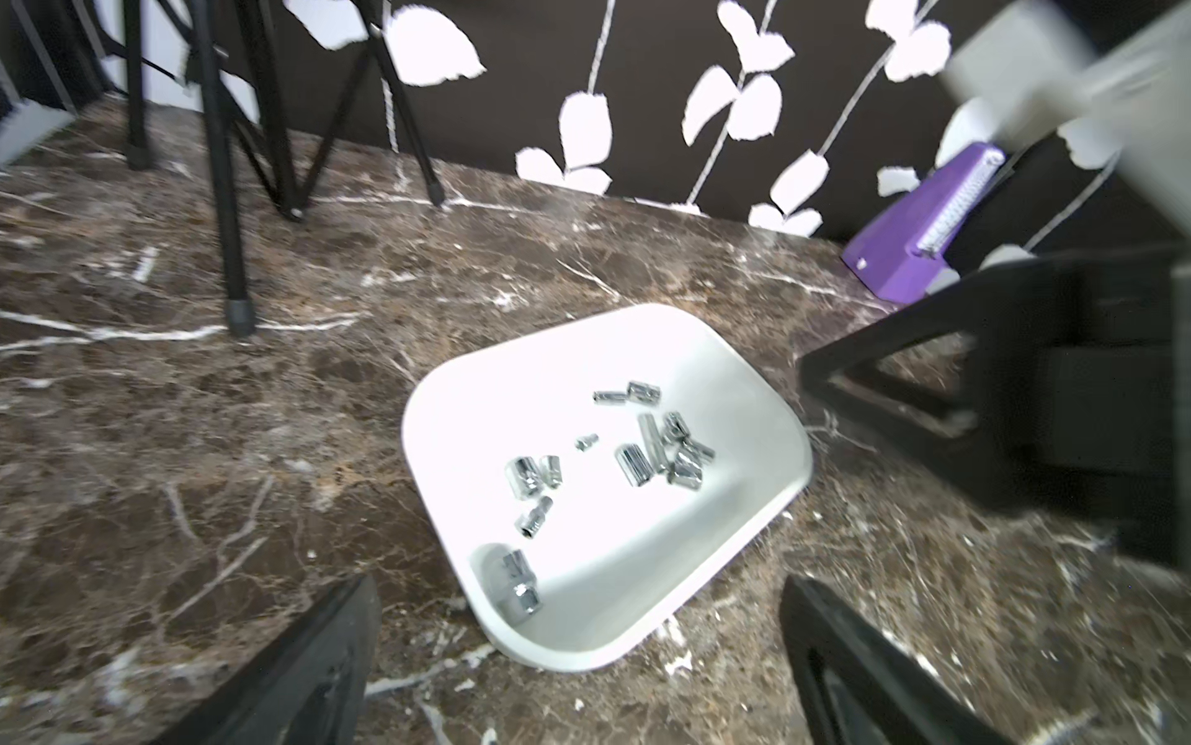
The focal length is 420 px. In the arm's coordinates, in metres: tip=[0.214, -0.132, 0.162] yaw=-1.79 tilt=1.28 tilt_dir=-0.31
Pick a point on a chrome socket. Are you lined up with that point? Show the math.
Chrome socket: pixel (634, 464)
Spot straight below the gripper: (494, 711)
Gap right in the image ≈ 0.081 m
Gap up in the image ≈ 0.135 m
Image right, in the arm's axes = (cos(yaw), sin(yaw)) = (cos(-1.79), sin(-1.79)) = (-0.217, -0.976)
Image up, in the arm's axes = (-sin(yaw), cos(yaw)) = (0.976, -0.217)
Move = gap right × image right + gap up × image up = 0.081 × (-0.217, -0.976) + 0.135 × (0.976, -0.217) = (0.114, -0.108) m
Target = tip + move = (0.214, -0.132) + (0.114, -0.108) = (0.328, -0.240) m
Distance to move = √(0.114² + (-0.108)²) = 0.157 m
Lined up (within 0.02 m)? 0.157 ≥ 0.02, so no
